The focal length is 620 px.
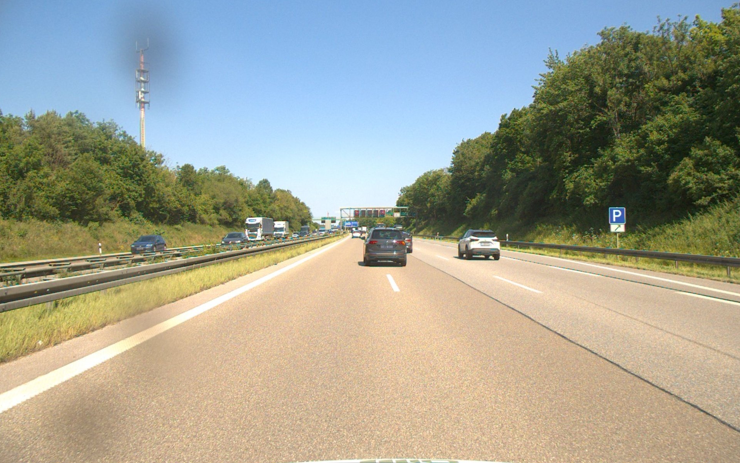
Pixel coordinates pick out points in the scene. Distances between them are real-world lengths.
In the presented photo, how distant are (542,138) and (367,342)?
63137 millimetres

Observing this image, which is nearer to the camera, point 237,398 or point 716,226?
point 237,398

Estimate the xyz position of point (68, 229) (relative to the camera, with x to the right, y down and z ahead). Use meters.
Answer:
(-30.20, -0.23, 62.85)

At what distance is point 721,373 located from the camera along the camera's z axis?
6.87m

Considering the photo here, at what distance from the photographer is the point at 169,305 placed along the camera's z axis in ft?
40.4

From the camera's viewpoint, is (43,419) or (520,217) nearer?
(43,419)

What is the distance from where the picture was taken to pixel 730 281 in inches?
792

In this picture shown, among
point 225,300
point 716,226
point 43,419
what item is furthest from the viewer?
point 716,226

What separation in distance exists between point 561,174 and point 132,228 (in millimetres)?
51325

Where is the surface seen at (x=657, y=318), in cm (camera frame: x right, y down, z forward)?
(523, 150, 1132)

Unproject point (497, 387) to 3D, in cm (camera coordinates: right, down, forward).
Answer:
(126, 146, 615)

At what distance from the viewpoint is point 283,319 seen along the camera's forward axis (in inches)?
419

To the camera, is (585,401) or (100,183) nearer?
(585,401)

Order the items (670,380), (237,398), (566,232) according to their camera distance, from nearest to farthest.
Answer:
(237,398)
(670,380)
(566,232)

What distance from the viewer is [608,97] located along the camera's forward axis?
49.6 m

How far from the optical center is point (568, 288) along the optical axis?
55.5 ft

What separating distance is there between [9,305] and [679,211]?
124 feet

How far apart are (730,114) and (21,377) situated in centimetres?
3948

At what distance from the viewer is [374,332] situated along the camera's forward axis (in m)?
9.36

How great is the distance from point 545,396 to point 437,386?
1027 mm

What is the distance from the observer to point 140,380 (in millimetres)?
6381

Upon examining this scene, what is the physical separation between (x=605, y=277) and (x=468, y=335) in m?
13.6

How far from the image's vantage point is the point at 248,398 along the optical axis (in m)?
5.61
